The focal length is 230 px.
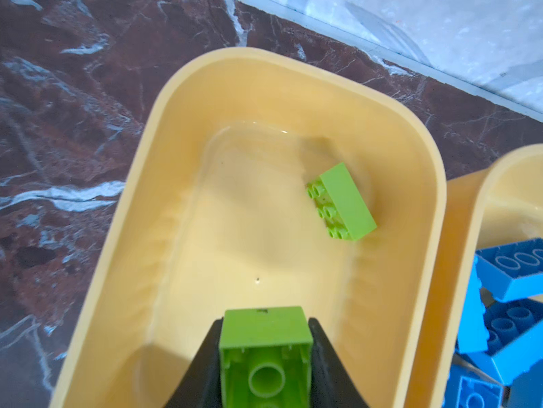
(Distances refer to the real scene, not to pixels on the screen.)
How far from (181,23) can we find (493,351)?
0.33m

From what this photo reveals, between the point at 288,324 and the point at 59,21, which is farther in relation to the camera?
the point at 59,21

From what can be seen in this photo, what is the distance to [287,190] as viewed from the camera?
0.595 ft

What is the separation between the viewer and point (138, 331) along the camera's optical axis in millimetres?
157

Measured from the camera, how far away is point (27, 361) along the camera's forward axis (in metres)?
0.16

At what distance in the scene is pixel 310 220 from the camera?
0.18 metres

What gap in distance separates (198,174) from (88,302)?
9.8cm

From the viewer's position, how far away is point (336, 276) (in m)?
0.18

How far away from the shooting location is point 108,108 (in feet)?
0.59

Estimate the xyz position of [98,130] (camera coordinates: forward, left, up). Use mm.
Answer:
(177, 136, 54)

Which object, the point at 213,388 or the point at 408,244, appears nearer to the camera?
the point at 213,388

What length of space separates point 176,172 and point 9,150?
5.57 inches

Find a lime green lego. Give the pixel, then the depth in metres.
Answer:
[265,353], 0.074 metres

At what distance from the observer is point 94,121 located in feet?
0.58

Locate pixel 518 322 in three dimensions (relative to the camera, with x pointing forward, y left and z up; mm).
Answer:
(170, -178, -80)

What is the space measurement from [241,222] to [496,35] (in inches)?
9.69

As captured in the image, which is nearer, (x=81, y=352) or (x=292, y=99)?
(x=81, y=352)

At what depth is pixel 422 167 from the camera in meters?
0.13
